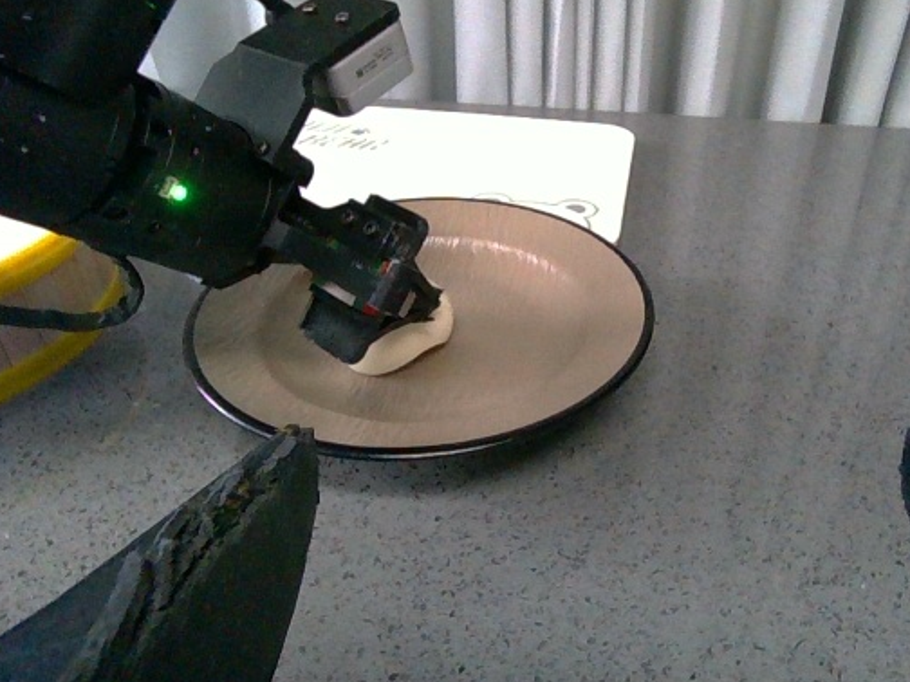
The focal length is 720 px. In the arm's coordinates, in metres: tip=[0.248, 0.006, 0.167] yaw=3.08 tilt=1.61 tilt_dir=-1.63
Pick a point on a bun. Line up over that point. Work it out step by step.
Bun: at (407, 341)
Going straight down, the gripper lands: below the picture
Gap right in the picture: about -0.072 m
Gap up in the picture: about 0.208 m
Picture right, in the arm's axes = (cos(yaw), sin(yaw)) = (cos(3.08), sin(3.08)) = (-0.998, 0.062)
Picture up, in the arm's axes = (-sin(yaw), cos(yaw)) = (-0.062, -0.998)
Move = gap right * picture right + gap up * picture up = -0.072 * (-0.998, 0.062) + 0.208 * (-0.062, -0.998) = (0.059, -0.212) m
Goal = tip + move = (0.248, 0.006) + (0.059, -0.212) = (0.307, -0.206) m
Length of the move = sqrt(0.059^2 + (-0.212)^2) = 0.220 m
Lined up before the move (within 0.02 m)? 0.220 >= 0.02, so no
